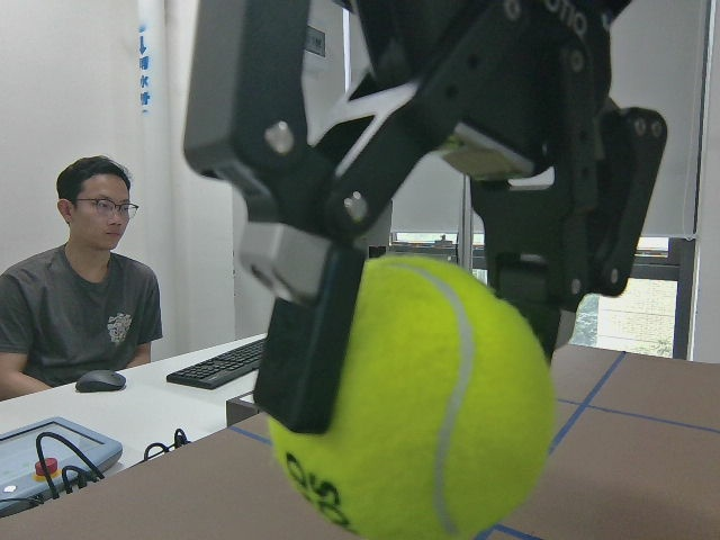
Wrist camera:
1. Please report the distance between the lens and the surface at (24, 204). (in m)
About 2.016 m.
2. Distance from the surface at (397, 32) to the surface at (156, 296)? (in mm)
About 1719 mm.
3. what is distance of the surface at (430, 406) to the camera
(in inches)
About 4.1 in.
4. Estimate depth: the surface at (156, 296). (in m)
About 1.690 m.
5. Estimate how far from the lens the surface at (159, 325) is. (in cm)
About 170.7 cm.
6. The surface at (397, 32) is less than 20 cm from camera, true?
Yes.
